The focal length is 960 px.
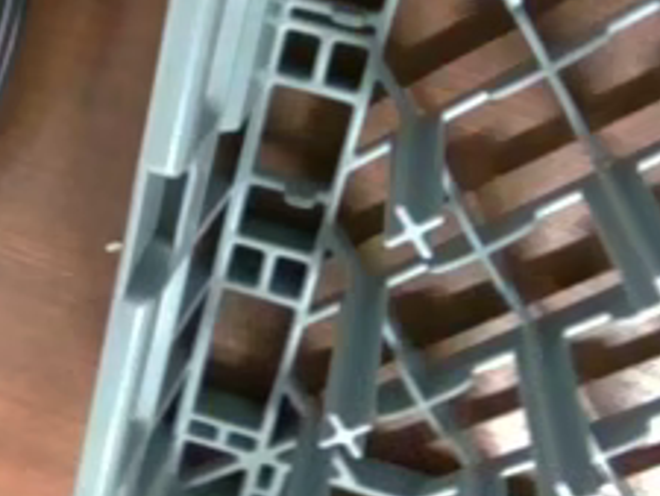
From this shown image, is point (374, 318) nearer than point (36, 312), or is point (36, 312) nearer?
point (374, 318)

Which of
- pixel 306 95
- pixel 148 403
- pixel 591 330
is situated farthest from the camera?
pixel 591 330

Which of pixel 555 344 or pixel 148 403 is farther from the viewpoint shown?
pixel 555 344

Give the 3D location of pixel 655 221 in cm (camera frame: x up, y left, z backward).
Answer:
(0.6, -7.4, -23.9)

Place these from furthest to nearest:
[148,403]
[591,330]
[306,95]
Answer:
1. [591,330]
2. [306,95]
3. [148,403]

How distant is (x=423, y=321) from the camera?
31.7 cm

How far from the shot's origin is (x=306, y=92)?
28.4cm

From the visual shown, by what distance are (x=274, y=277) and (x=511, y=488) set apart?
0.111 metres

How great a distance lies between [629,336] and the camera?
0.314 metres

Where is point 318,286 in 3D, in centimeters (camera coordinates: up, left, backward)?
(-1.2, 0.5, -30.6)

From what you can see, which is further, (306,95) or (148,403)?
(306,95)

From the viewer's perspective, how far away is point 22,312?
1.088ft

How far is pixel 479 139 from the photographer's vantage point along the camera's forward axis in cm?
29.2

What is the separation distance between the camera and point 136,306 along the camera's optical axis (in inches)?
8.18

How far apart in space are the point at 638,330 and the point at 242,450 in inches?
5.13

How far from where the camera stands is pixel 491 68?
11.05 inches

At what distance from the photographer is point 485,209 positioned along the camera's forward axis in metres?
0.300

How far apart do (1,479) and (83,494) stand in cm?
15.2

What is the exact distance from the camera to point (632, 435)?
1.051 feet

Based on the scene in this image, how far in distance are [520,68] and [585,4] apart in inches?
1.03

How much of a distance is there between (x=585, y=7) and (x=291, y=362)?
137 mm

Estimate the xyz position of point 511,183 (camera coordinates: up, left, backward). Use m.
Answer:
(0.019, -0.052, -0.297)

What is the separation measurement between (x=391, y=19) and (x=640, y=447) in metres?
0.161
